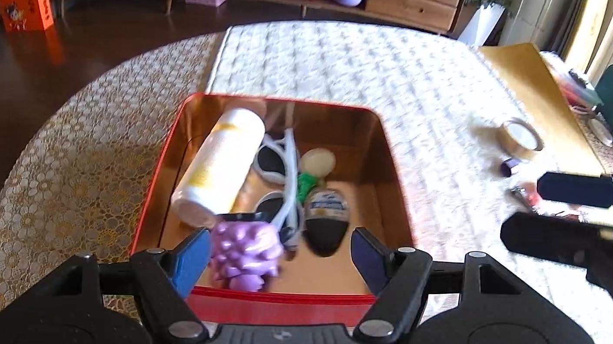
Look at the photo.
Input: The white bottle at column 220, row 171: how wide? (in centimeters) Spell it out.
Output: Four centimetres
Input: distance from the sunglasses at column 285, row 179 to the red tin at column 276, row 301? (in centimeters) Spell it out.
Output: Twelve centimetres
Input: how far is the purple toy at column 244, row 251 from the white bottle at column 220, row 171 in real life
(in centimeters) Spell it out.
Output: Seven centimetres
